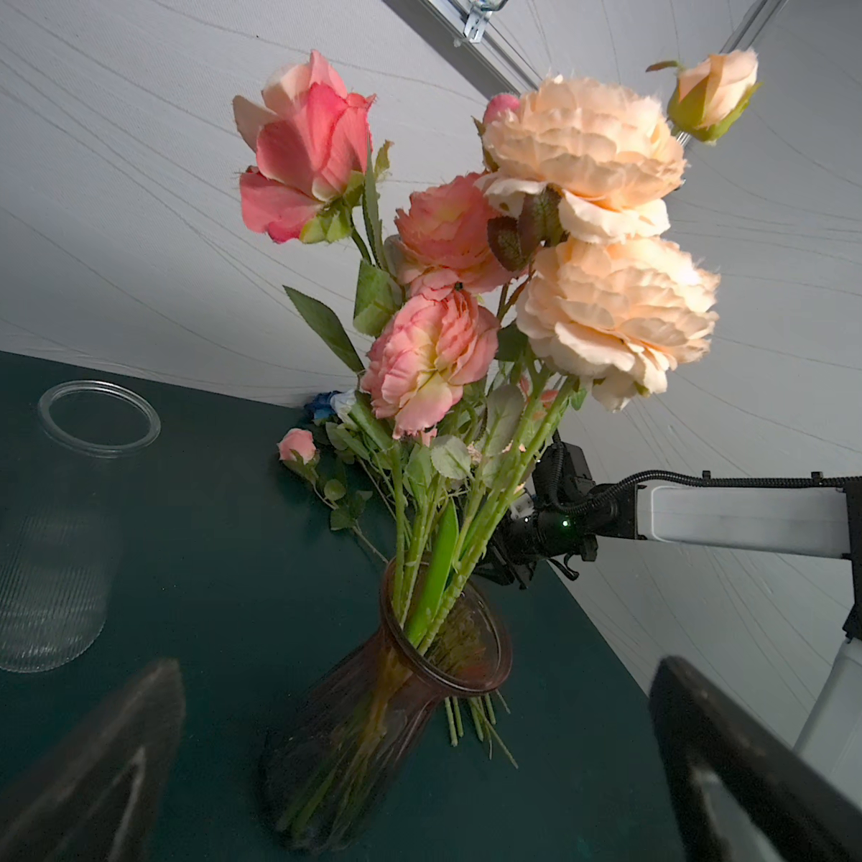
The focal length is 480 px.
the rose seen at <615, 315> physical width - 2.7in
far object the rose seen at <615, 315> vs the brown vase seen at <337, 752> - the brown vase
